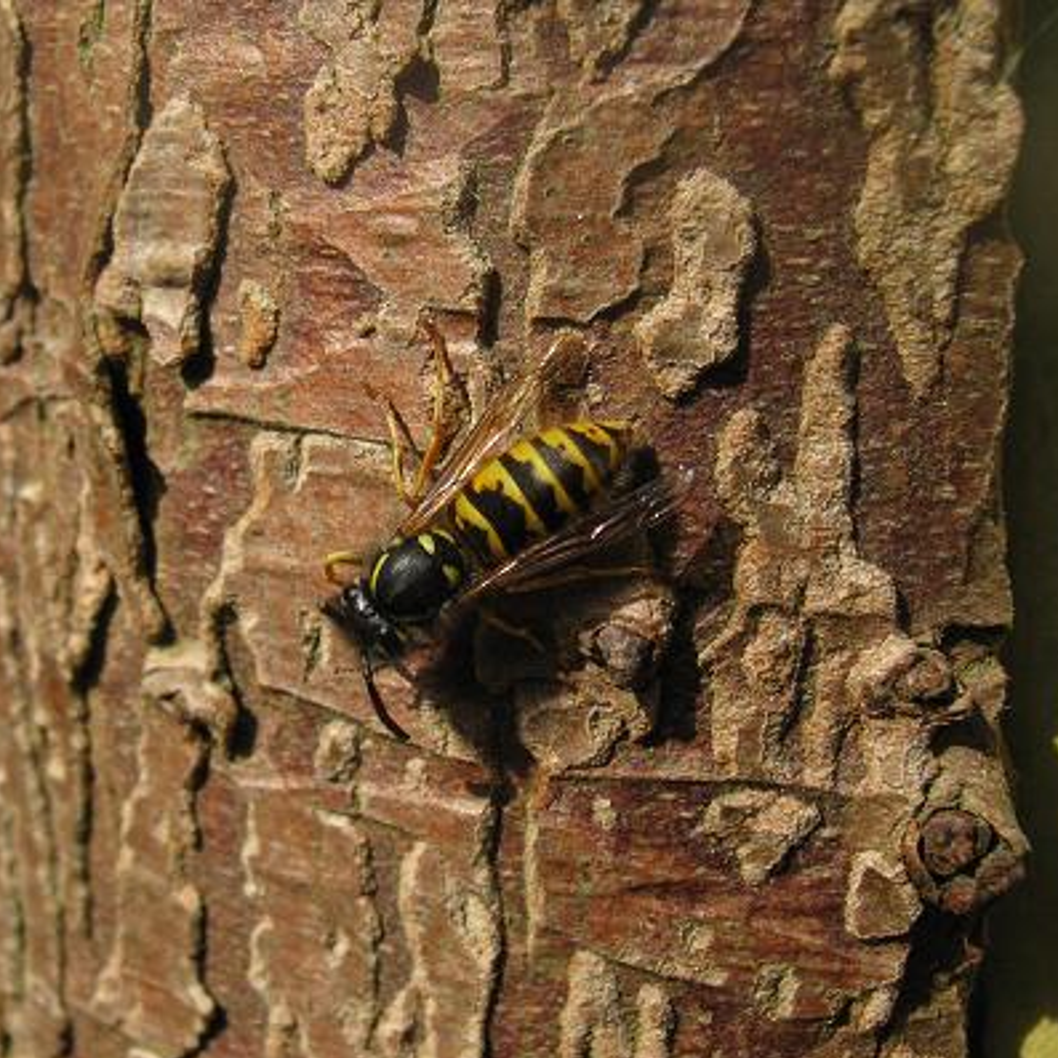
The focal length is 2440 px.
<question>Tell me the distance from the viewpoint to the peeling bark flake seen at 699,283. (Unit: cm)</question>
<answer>9.6 cm</answer>
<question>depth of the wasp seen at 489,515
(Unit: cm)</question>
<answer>11.0 cm</answer>
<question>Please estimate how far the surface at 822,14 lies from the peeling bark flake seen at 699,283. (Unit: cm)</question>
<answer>1.1 cm</answer>
